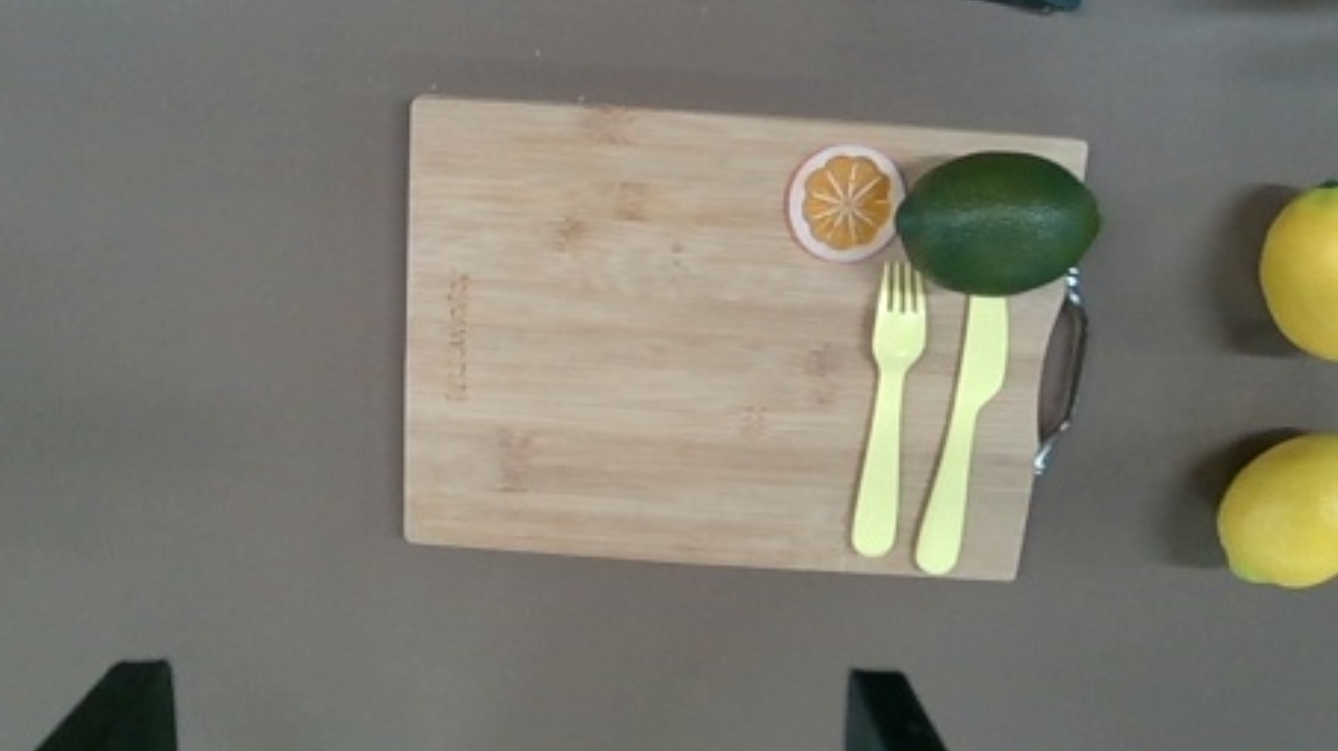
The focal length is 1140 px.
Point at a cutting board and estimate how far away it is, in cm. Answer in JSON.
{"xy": [638, 372], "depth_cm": 58.3}
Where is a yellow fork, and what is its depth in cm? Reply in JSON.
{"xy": [900, 322], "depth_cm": 56.1}
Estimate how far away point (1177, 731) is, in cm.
63.9
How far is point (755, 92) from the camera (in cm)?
56.0
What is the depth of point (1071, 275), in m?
0.573
